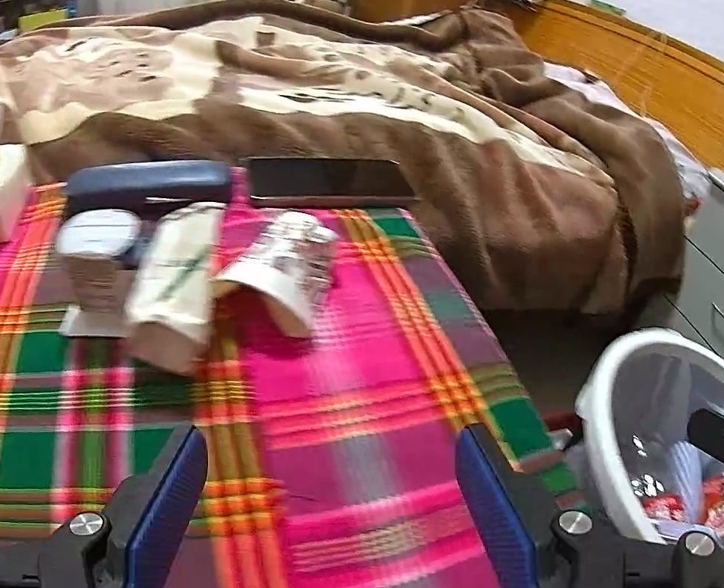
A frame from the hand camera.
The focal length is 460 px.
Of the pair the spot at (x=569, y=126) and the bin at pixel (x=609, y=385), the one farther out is the spot at (x=569, y=126).
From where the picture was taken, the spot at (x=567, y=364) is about 93.9 cm away.
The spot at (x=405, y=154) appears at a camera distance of 64.6 cm.
